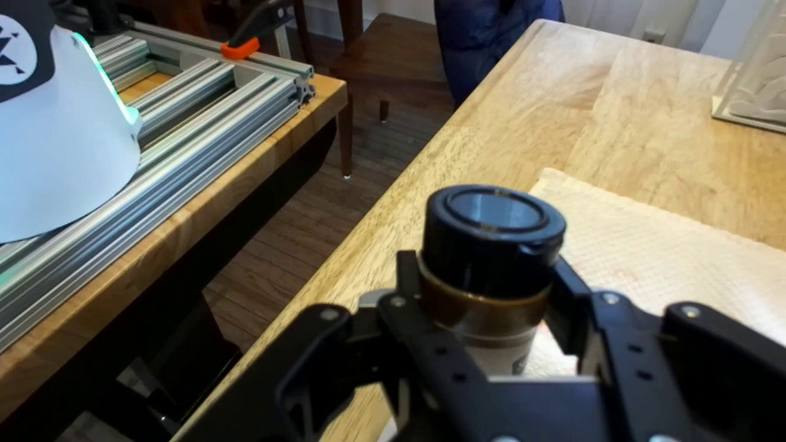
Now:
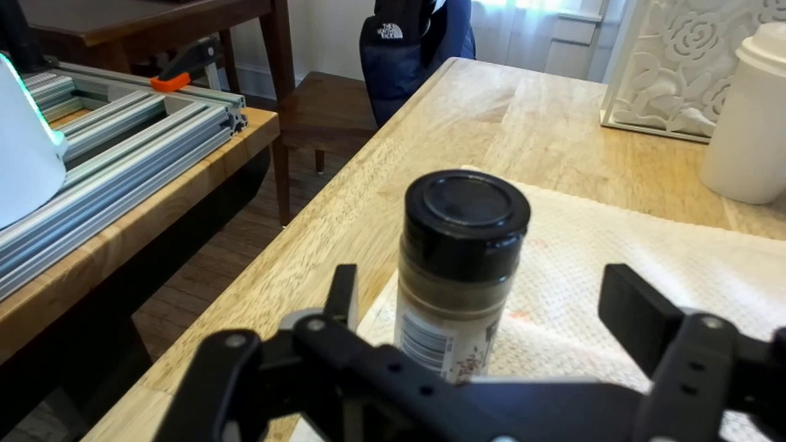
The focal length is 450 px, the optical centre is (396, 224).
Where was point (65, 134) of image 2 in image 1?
[139, 109]
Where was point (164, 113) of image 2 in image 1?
[234, 83]
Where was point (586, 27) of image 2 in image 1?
out of view
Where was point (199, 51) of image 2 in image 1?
[269, 15]
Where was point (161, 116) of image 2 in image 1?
[231, 86]
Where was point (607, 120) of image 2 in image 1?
[720, 112]
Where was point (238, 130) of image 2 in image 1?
[306, 102]
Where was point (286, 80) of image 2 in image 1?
[354, 22]
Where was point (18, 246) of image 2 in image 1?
[97, 234]
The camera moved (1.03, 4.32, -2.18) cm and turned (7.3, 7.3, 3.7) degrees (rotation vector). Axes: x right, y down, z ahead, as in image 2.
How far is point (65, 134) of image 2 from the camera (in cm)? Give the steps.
Same point in image 1: (139, 109)
Lens distortion: small
Without the rotation = (139, 109) rotated by (-7.3, -7.3, -3.7) degrees = (58, 181)
Parallax in y = 181 - 134 = 47 px
Pixels from centre = 181 - 224 = -43 px
Depth = (focal length * move down - pixels from centre * move ahead) / parallax = (450 * 4.32 - (-43) * (-2.18)) / 47 = (1944 - 93.74) / 47 = 1850.26 / 47 = 39.4 cm
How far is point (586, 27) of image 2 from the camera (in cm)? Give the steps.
Same point in image 1: out of view, so can't triangulate
Depth by eye: about 166.2 cm
